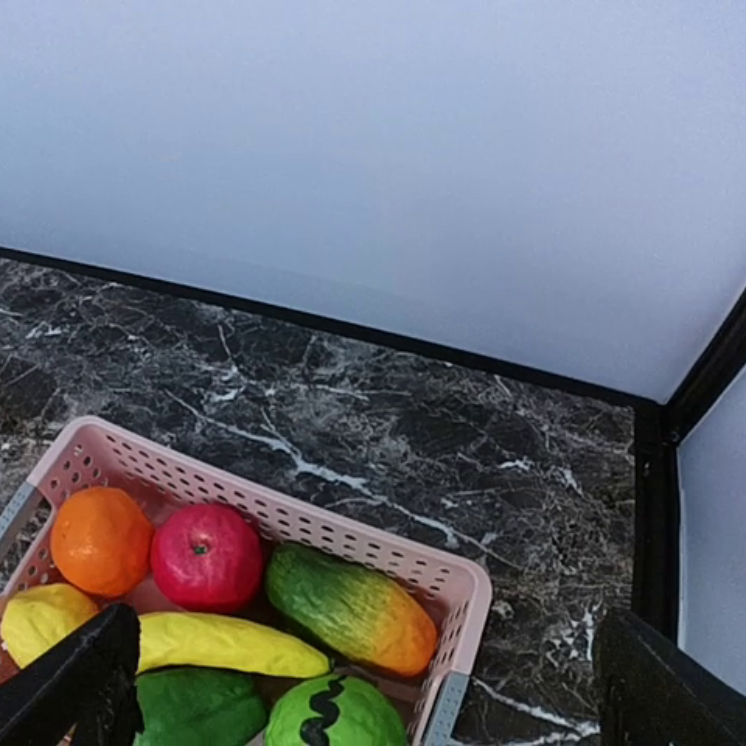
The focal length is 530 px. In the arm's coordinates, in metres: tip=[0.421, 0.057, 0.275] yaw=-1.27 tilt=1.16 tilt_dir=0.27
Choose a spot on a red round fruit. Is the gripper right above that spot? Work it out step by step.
Red round fruit: pixel (205, 558)
Going straight down, the gripper lands at: (346, 713)
Error right in the image: about -0.084 m
Error up in the image: about 0.087 m
Image right, in the arm's axes = (cos(yaw), sin(yaw)) = (cos(-1.27), sin(-1.27)) = (0.296, -0.955)
Image up, in the arm's axes = (-sin(yaw), cos(yaw)) = (0.955, 0.296)
Move = error right * image right + error up * image up = -0.084 * (0.296, -0.955) + 0.087 * (0.955, 0.296) = (0.058, 0.106) m
Goal = tip + move = (0.421, 0.057) + (0.058, 0.106) = (0.479, 0.163) m
Length of the move = sqrt(0.058^2 + 0.106^2) = 0.121 m
Lined up (within 0.02 m)? 0.121 >= 0.02, so no
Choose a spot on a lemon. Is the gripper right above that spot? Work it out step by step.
Lemon: pixel (44, 614)
Going straight down, the gripper lands at: (346, 713)
Error right in the image: about -0.182 m
Error up in the image: about 0.037 m
Image right, in the arm's axes = (cos(yaw), sin(yaw)) = (cos(-1.27), sin(-1.27)) = (0.296, -0.955)
Image up, in the arm's axes = (-sin(yaw), cos(yaw)) = (0.955, 0.296)
Move = error right * image right + error up * image up = -0.182 * (0.296, -0.955) + 0.037 * (0.955, 0.296) = (-0.019, 0.185) m
Goal = tip + move = (0.421, 0.057) + (-0.019, 0.185) = (0.402, 0.242) m
Length of the move = sqrt((-0.019)^2 + 0.185^2) = 0.186 m
Lined up (within 0.02 m)? 0.186 >= 0.02, so no
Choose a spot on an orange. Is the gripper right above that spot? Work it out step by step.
Orange: pixel (103, 535)
Going straight down, the gripper lands at: (346, 713)
Error right in the image: about -0.154 m
Error up in the image: about 0.095 m
Image right, in the arm's axes = (cos(yaw), sin(yaw)) = (cos(-1.27), sin(-1.27)) = (0.296, -0.955)
Image up, in the arm's axes = (-sin(yaw), cos(yaw)) = (0.955, 0.296)
Move = error right * image right + error up * image up = -0.154 * (0.296, -0.955) + 0.095 * (0.955, 0.296) = (0.045, 0.175) m
Goal = tip + move = (0.421, 0.057) + (0.045, 0.175) = (0.466, 0.232) m
Length of the move = sqrt(0.045^2 + 0.175^2) = 0.181 m
Lined up (within 0.02 m)? 0.181 >= 0.02, so no
